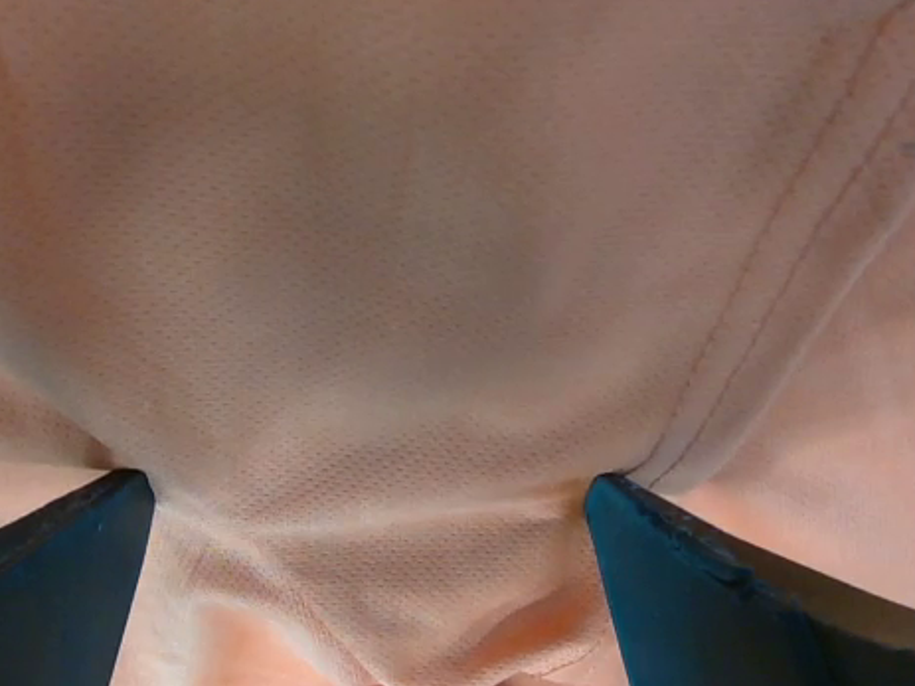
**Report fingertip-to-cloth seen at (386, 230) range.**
The fingertips are 2.3 in from the cloth seen at (386, 230).

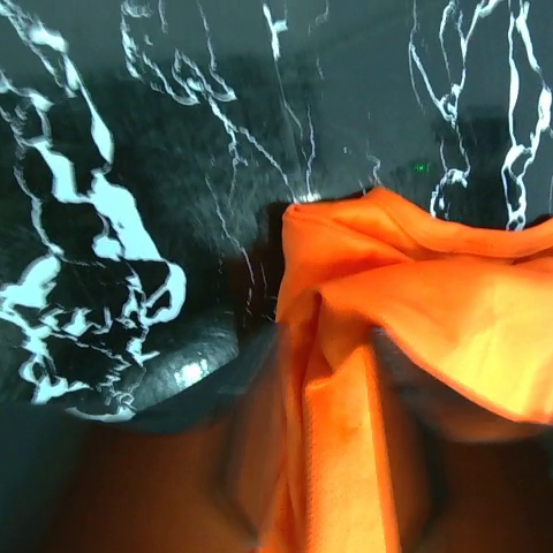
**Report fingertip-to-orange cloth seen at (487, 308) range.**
The fingertips are 3.0 in from the orange cloth seen at (487, 308).

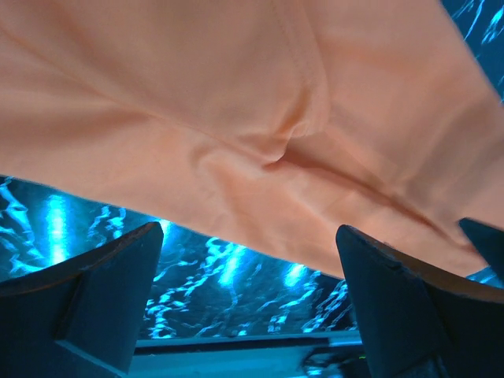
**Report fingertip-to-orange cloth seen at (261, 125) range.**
The fingertips are 3.6 in from the orange cloth seen at (261, 125).

